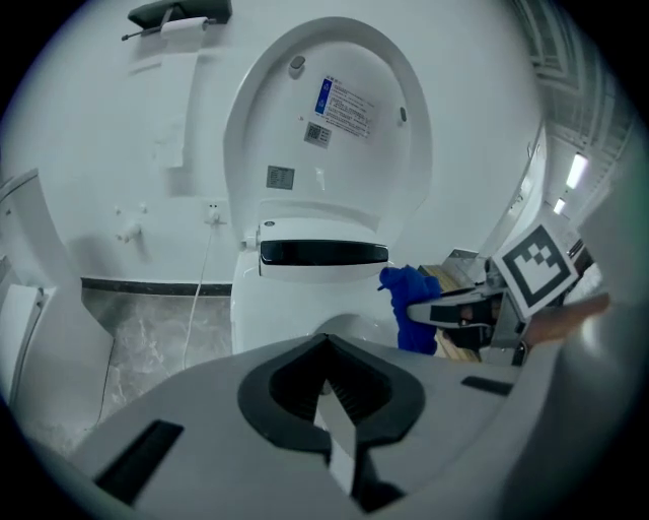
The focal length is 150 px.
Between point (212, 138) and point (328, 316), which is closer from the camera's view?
point (328, 316)

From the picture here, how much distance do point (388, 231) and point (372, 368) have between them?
1.284ft

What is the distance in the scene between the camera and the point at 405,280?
0.637 feet

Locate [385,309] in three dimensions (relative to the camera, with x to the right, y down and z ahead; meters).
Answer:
(0.134, 0.109, 0.313)

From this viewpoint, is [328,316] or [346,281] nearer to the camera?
[328,316]

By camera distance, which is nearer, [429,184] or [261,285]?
[261,285]

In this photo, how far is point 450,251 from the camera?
43.46 inches

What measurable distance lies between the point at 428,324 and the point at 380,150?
36.2cm

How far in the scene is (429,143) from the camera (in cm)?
27.5

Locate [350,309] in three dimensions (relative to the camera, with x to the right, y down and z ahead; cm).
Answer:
(5.0, 9.7, 28.8)

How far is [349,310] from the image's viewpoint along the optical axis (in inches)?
11.27

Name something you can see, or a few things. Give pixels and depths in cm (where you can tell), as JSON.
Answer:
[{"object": "black strip", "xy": [321, 252], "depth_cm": 28.5}, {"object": "raised lid", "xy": [325, 193], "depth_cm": 30.5}, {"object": "grey square label", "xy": [281, 179], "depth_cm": 25.8}, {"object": "blue-and-white printed sticker", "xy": [343, 101]}, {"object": "small code square", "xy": [315, 135], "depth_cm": 24.3}]

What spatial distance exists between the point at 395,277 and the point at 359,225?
0.222 metres

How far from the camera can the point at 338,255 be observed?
0.299 m

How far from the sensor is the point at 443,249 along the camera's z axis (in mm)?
1038

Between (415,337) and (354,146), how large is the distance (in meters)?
0.363

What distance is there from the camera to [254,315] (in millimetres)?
208

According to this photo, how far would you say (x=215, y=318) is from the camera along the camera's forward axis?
0.578 m
